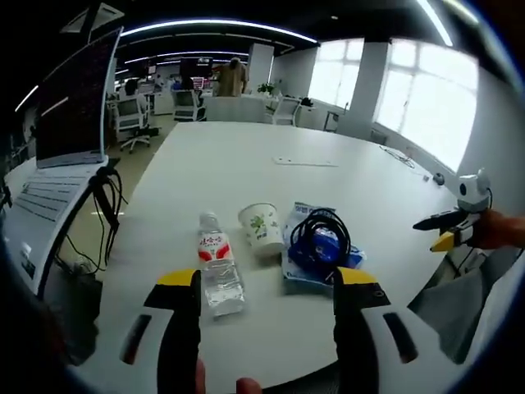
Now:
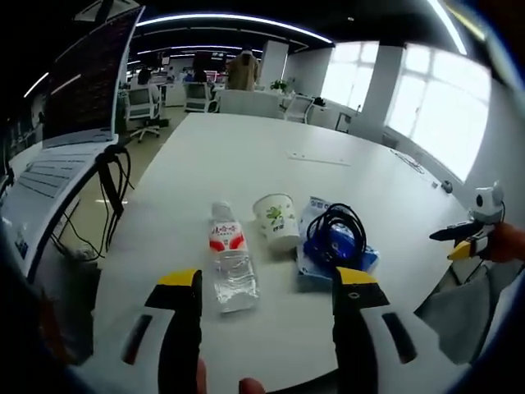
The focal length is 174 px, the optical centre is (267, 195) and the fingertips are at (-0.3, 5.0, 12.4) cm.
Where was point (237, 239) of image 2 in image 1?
[223, 249]
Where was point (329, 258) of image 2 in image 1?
[312, 262]
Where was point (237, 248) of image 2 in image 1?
[223, 257]
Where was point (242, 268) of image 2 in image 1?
[229, 276]
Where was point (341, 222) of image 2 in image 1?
[325, 225]
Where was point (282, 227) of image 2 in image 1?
[265, 235]
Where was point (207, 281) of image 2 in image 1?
[202, 285]
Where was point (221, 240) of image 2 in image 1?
[209, 251]
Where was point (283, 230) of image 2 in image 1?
[266, 238]
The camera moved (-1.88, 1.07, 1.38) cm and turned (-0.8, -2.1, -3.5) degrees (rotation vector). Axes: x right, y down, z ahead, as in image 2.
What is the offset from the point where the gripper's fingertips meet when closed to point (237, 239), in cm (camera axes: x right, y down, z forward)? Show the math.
In image 1: (223, 249)
Lens distortion: too large to triangulate
Estimated depth ≈ 21.2 cm
Right of the camera ≈ -3.9 cm
Down from the camera ≈ 5.6 cm
Offset = (right, down, depth) - fingertips = (-3.9, 5.6, 21.2) - (-0.3, 5.0, 12.4) = (-3.6, 0.6, 8.8) cm
Would the fingertips close on that exact spot? no
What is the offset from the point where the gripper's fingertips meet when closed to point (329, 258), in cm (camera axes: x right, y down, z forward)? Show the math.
In image 1: (312, 262)
Lens distortion: too large to triangulate
Estimated depth ≈ 24.4 cm
Right of the camera ≈ 9.6 cm
Down from the camera ≈ 9.8 cm
Offset = (right, down, depth) - fingertips = (9.6, 9.8, 24.4) - (-0.3, 5.0, 12.4) = (9.9, 4.8, 12.0) cm
Would the fingertips close on that exact spot? no
